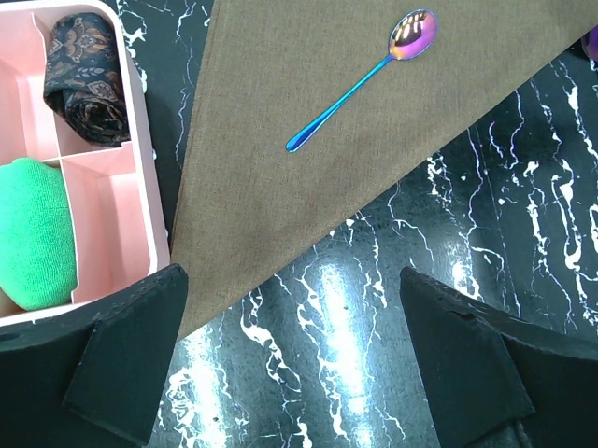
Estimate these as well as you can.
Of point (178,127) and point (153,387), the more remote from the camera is point (178,127).
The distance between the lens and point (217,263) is 0.35 meters.
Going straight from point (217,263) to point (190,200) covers 0.07 meters.
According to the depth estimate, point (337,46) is 0.38 meters from the camera.
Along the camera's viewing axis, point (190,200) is 0.35 meters out.
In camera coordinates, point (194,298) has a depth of 0.34 meters.
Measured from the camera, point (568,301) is 0.39 meters away.
